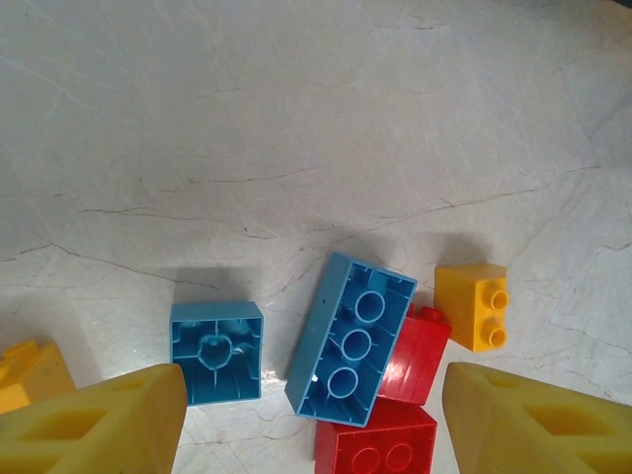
**If a hand at the photo's centre reaches for the yellow-orange lego near (470, 291), does it go right or left?**
right

**Suppose the yellow-orange lego near (470, 291) gets flicked horizontally so it crosses the whole picture before leaving. Does it go right or left?**
left

